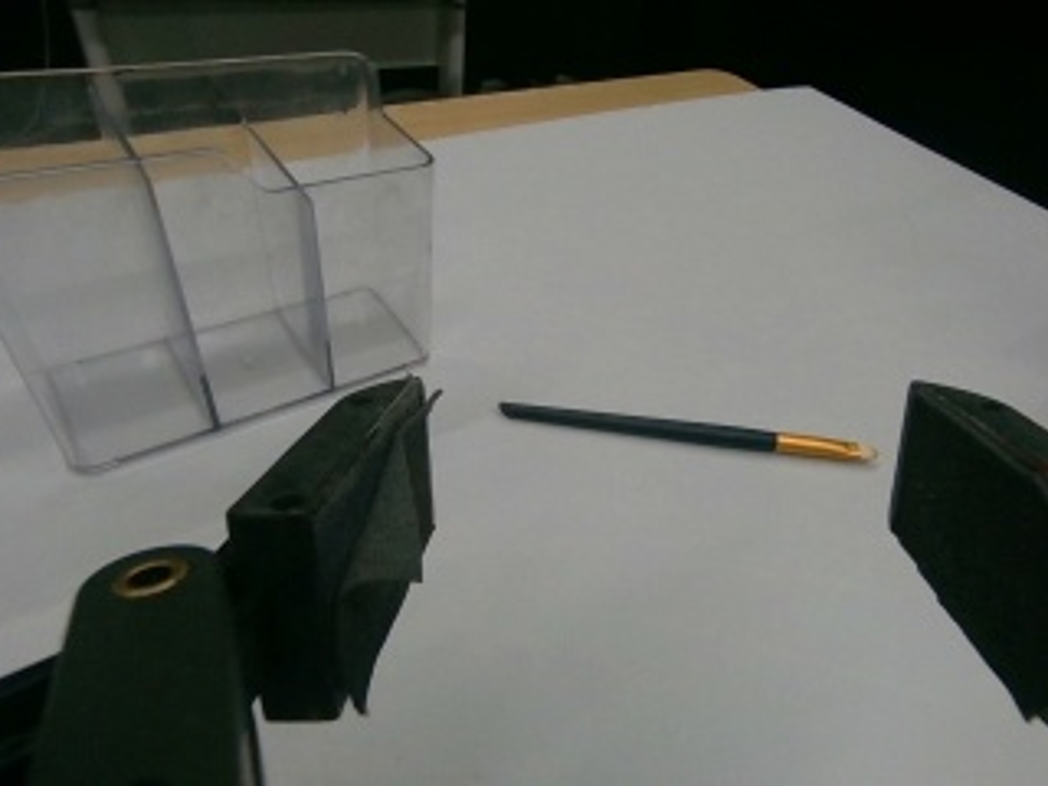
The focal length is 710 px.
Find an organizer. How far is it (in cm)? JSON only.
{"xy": [181, 204], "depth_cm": 19.1}
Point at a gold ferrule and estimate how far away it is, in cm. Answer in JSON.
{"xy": [794, 443], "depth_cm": 28.2}
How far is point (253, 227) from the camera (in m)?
0.207
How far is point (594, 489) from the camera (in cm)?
25.5
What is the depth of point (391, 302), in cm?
25.9
